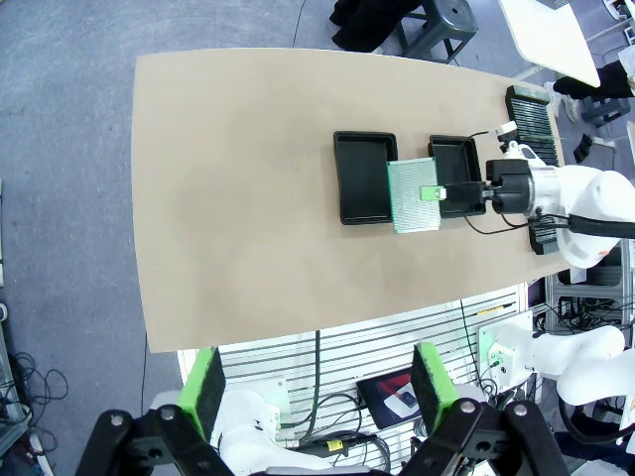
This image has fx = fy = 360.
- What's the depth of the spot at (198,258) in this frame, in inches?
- 25.0 inches
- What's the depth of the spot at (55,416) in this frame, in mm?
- 1224 millimetres
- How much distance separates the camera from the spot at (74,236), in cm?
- 130.1 centimetres
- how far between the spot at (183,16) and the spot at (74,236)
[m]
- 1.173 metres
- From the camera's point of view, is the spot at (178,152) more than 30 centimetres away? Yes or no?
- Yes
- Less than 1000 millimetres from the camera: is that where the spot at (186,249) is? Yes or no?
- Yes
